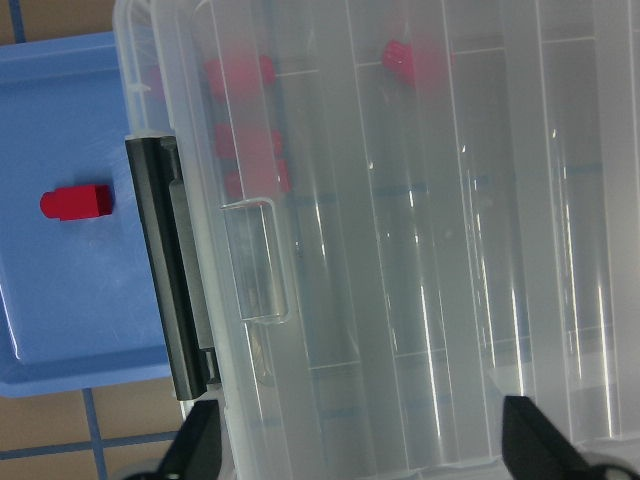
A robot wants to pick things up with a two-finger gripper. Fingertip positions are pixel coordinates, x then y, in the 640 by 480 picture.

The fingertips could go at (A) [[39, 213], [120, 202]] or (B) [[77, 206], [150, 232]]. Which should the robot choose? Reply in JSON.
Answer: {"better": "A", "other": "finger_hits_object"}

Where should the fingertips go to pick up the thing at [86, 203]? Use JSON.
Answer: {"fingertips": [[74, 175], [83, 228]]}

